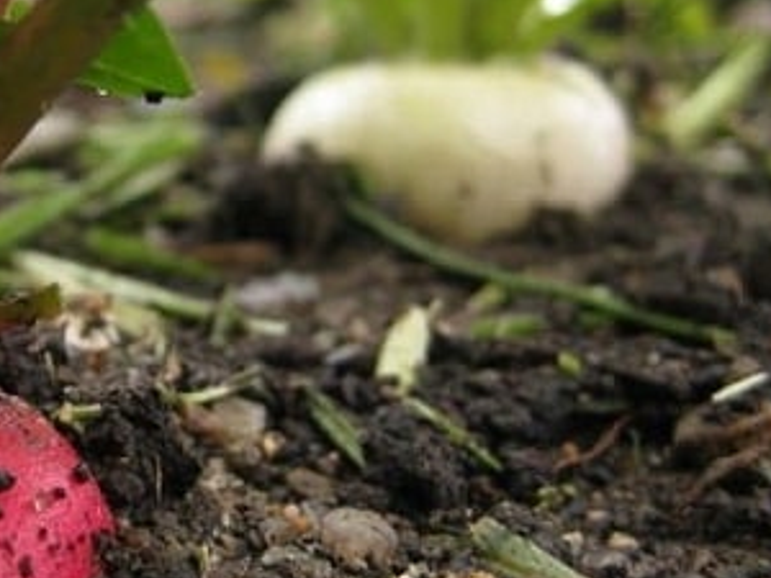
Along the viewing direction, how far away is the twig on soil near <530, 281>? 22.8 centimeters
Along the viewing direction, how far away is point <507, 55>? 26.0 centimeters
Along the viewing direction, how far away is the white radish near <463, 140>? 24.8 centimeters
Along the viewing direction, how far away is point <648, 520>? 18.8 centimeters
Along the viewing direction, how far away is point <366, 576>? 18.1 centimeters
